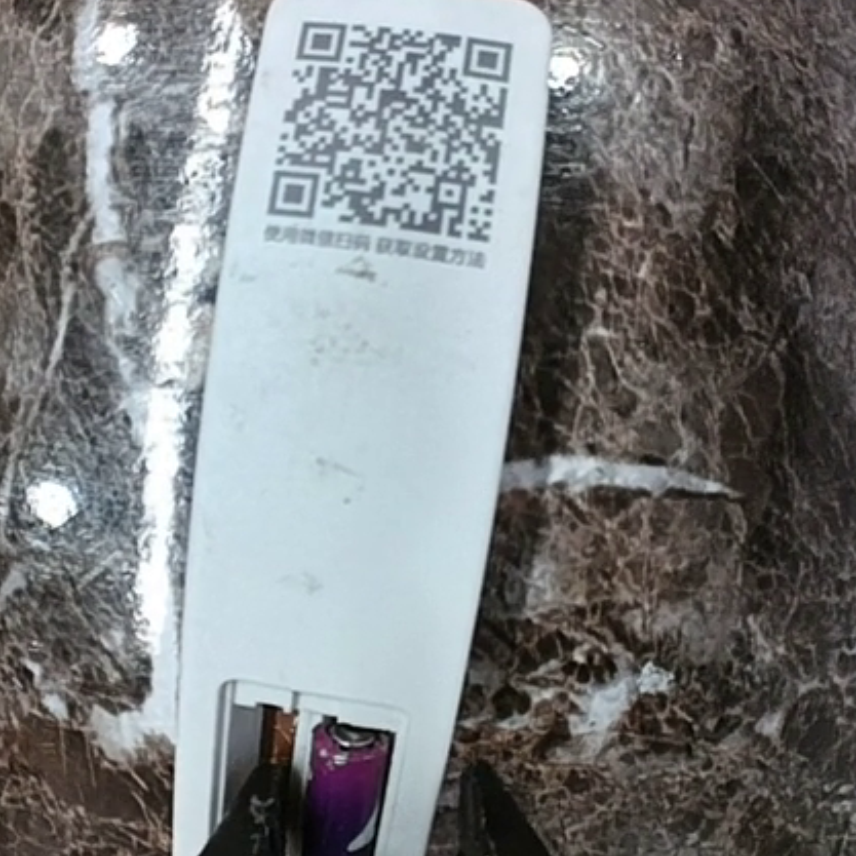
### What planar nudge makes the fingers point straight at the remote control at (372,456), in metres? Tell me briefly.
About 0.000 m to the left and 0.052 m up.

### How much do the fingers need to go left or right to get in line with the battery at (343,813), in metres? Tell me briefly.
It's 0.004 m to the left.

### Range to the remote control at (372,456), in metres? Tell me briefly.
0.078 m or so.

